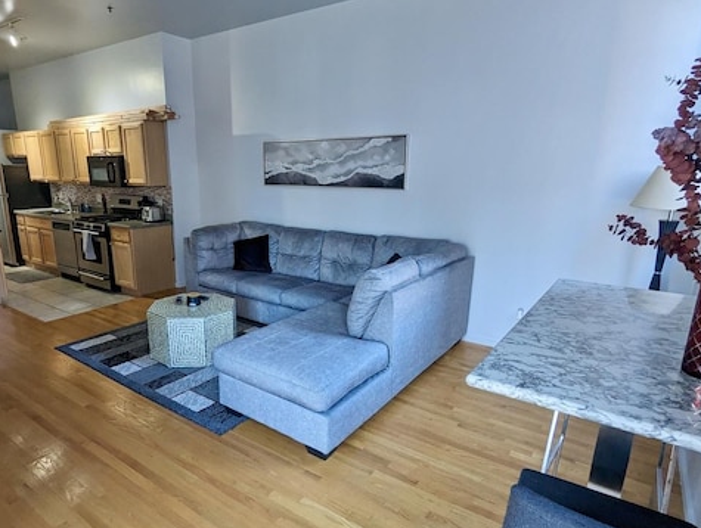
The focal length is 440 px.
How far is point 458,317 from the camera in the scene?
3717 mm

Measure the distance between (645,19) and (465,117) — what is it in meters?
1.20

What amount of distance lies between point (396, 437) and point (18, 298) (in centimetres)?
486

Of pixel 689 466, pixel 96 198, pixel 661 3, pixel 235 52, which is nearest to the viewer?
pixel 689 466

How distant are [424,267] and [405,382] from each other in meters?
0.79

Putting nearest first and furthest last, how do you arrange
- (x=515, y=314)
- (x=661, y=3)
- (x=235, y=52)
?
(x=661, y=3), (x=515, y=314), (x=235, y=52)

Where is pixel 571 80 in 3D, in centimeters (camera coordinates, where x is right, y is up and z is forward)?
(153, 129, 334)

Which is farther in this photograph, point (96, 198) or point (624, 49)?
point (96, 198)

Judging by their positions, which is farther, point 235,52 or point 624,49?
point 235,52

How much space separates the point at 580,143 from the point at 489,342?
5.57 ft

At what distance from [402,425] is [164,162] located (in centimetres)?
417

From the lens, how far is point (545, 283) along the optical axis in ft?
11.8

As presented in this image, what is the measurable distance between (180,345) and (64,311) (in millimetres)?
2222

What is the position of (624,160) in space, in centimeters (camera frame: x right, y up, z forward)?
(184, 70, 323)

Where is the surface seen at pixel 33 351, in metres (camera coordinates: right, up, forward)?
(-2.69, -0.74, 3.43)

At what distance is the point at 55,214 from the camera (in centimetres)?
607

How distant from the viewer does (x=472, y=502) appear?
209 cm

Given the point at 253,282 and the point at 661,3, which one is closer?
the point at 661,3

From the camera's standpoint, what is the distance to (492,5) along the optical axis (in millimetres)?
3530

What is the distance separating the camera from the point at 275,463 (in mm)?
2261

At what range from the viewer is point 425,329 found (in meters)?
3.13

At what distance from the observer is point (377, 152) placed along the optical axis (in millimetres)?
4126

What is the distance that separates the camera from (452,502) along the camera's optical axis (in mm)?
2083
